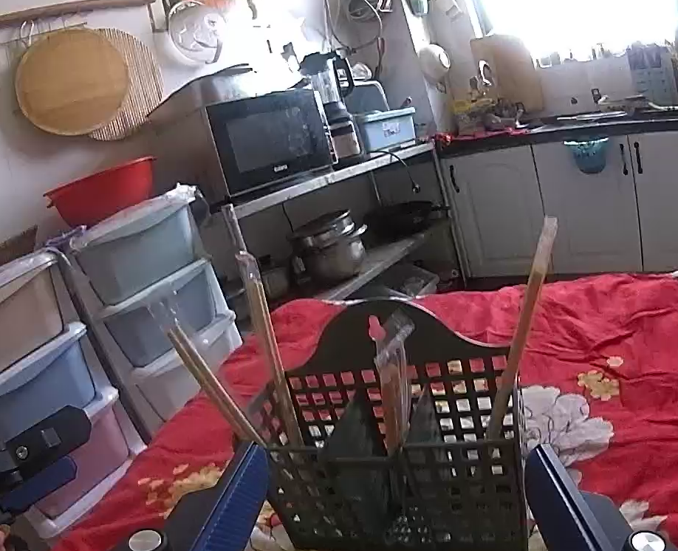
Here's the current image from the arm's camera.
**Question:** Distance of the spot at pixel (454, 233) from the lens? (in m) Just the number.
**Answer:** 2.024

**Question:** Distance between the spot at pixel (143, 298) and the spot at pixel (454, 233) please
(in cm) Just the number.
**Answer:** 146.6

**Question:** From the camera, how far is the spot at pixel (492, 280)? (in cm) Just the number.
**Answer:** 202.6

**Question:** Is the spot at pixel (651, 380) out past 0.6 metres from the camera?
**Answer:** No

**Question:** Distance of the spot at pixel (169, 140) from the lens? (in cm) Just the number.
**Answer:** 121.3

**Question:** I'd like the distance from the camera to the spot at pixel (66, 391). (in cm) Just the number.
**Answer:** 80.7

